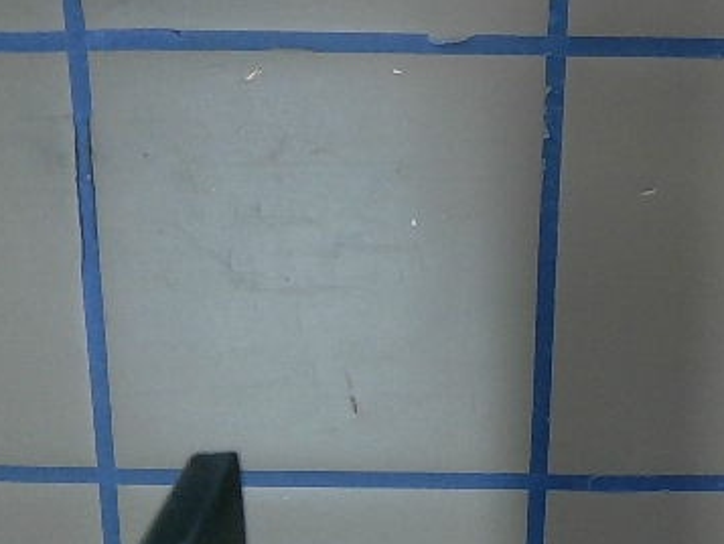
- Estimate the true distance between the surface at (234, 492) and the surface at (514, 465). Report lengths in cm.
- About 40.0cm.
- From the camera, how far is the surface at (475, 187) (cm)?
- About 48.2cm.
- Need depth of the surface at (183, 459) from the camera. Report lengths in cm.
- About 53.8cm.
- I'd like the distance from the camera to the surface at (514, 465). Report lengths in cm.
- About 52.1cm.
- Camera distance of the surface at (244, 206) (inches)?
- About 19.5in.
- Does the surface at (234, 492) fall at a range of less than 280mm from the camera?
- Yes.
